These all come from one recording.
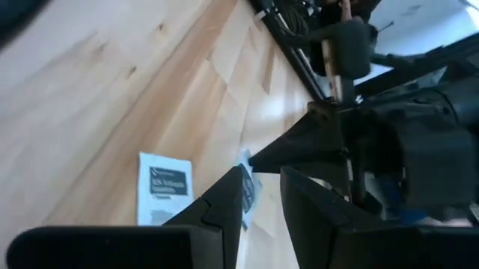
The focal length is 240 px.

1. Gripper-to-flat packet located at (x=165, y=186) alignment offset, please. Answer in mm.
left 69; down 45
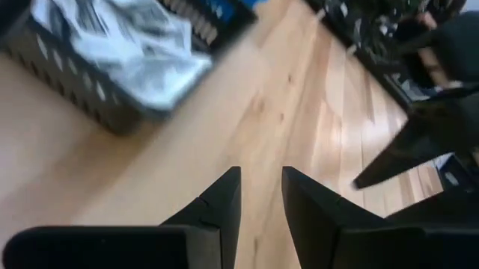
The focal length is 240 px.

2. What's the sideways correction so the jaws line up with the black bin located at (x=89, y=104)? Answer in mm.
left 86
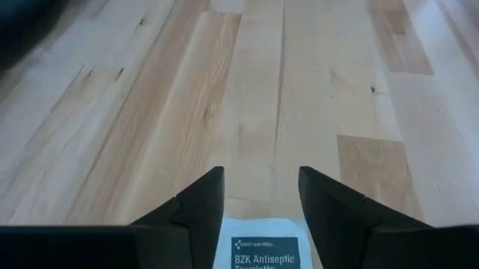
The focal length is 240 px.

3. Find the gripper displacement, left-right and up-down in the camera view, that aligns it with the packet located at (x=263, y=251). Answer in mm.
right 2; down 48
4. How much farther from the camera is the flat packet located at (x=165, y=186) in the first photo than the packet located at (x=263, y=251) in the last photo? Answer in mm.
57
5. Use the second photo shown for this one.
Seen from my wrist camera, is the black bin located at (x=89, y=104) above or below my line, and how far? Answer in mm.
up 29
